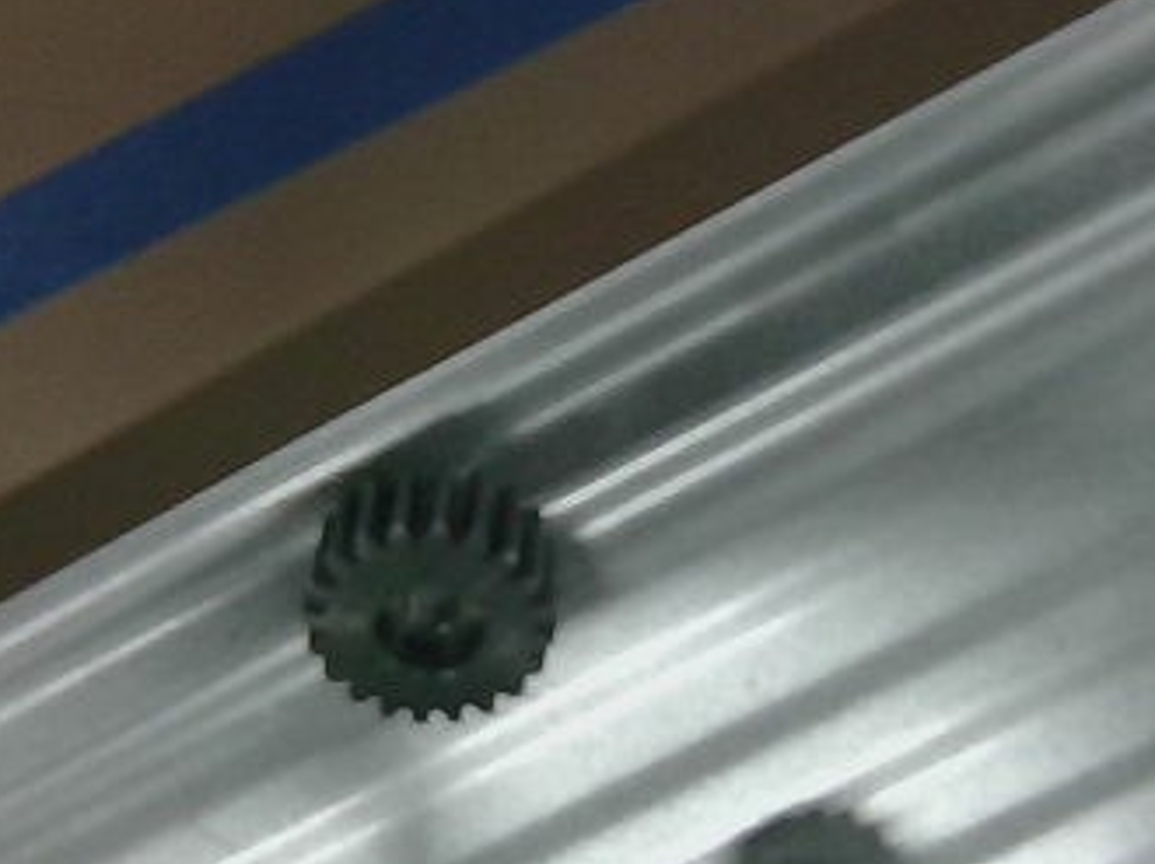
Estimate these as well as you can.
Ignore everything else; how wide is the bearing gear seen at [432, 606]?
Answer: 0.9 inches wide.
